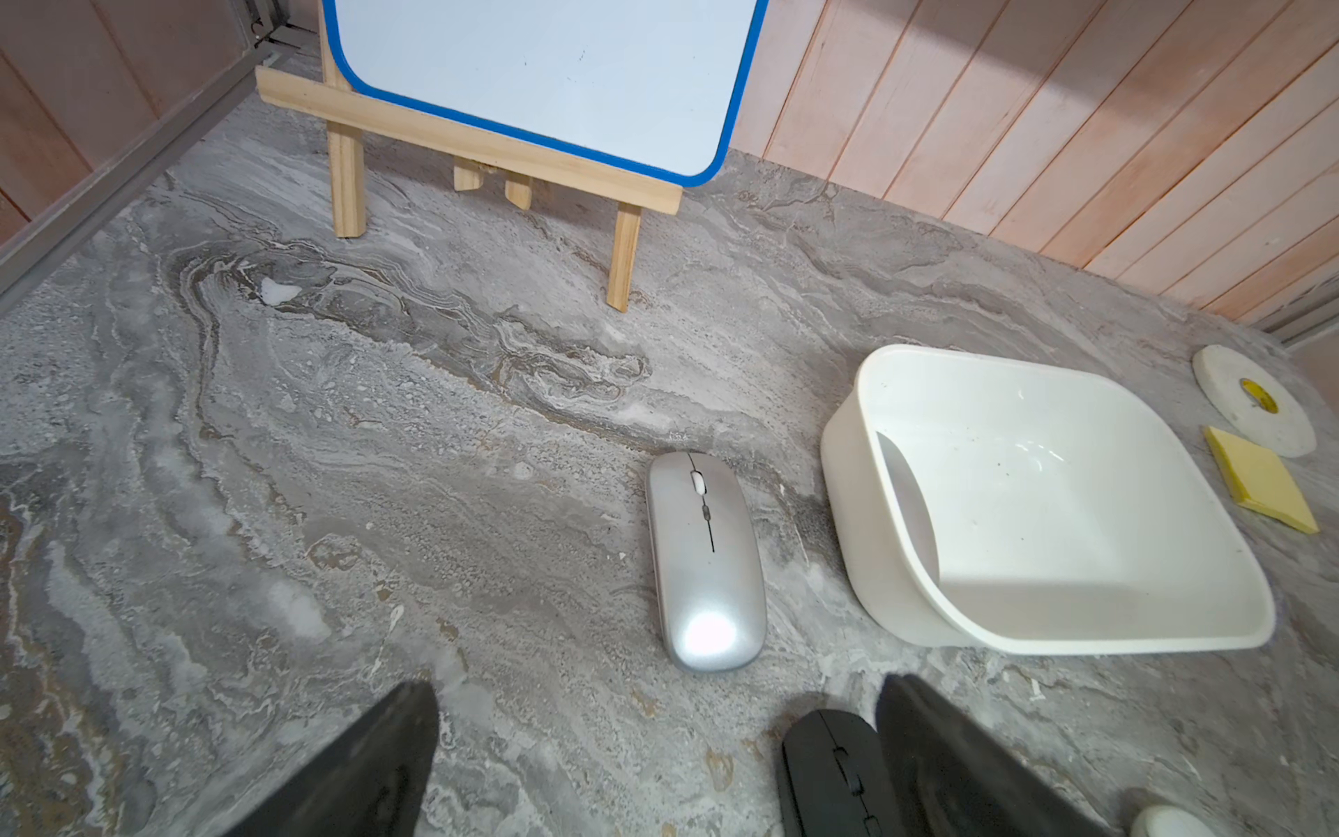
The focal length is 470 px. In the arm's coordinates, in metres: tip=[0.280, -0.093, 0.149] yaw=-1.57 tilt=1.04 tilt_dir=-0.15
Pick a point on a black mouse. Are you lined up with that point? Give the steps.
Black mouse: pixel (834, 780)
Where the gripper would land if it went straight down: (583, 719)
Gap right in the image ~ 0.106 m
Gap up in the image ~ -0.021 m
Image right, in the arm's axes = (cos(yaw), sin(yaw)) = (cos(-1.57), sin(-1.57)) = (0.001, -1.000)
Image up, in the arm's axes = (-sin(yaw), cos(yaw)) = (1.000, 0.001)
Move = gap right * image right + gap up * image up = 0.106 * (0.001, -1.000) + (-0.021) * (1.000, 0.001) = (-0.021, -0.106) m
New position = tip + move = (0.280, -0.093) + (-0.021, -0.106) = (0.259, -0.199) m
Distance to move = sqrt((-0.021)**2 + (-0.106)**2) = 0.108 m
Lined up (within 0.02 m)? 0.108 >= 0.02, so no
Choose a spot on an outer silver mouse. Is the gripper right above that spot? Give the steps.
Outer silver mouse: pixel (704, 545)
Where the gripper would land if it went straight down: (583, 719)
Gap right in the image ~ 0.051 m
Gap up in the image ~ 0.070 m
Image right, in the arm's axes = (cos(yaw), sin(yaw)) = (cos(-1.57), sin(-1.57)) = (0.001, -1.000)
Image up, in the arm's axes = (-sin(yaw), cos(yaw)) = (1.000, 0.001)
Move = gap right * image right + gap up * image up = 0.051 * (0.001, -1.000) + 0.070 * (1.000, 0.001) = (0.070, -0.051) m
New position = tip + move = (0.280, -0.093) + (0.070, -0.051) = (0.350, -0.144) m
Distance to move = sqrt(0.070**2 + (-0.051)**2) = 0.087 m
Lined up (within 0.02 m)? 0.087 >= 0.02, so no
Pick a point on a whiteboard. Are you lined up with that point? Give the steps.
Whiteboard: pixel (607, 79)
Where the gripper would land if it went straight down: (583, 719)
Gap right in the image ~ -0.023 m (measured in the arm's xy plane; from this camera angle, the point appears right of the landing spot)
Gap up in the image ~ 0.267 m
Image right, in the arm's axes = (cos(yaw), sin(yaw)) = (cos(-1.57), sin(-1.57)) = (0.001, -1.000)
Image up, in the arm's axes = (-sin(yaw), cos(yaw)) = (1.000, 0.001)
Move = gap right * image right + gap up * image up = -0.023 * (0.001, -1.000) + 0.267 * (1.000, 0.001) = (0.267, 0.023) m
New position = tip + move = (0.280, -0.093) + (0.267, 0.023) = (0.547, -0.070) m
Distance to move = sqrt(0.267**2 + 0.023**2) = 0.268 m
Lined up (within 0.02 m)? 0.268 >= 0.02, so no
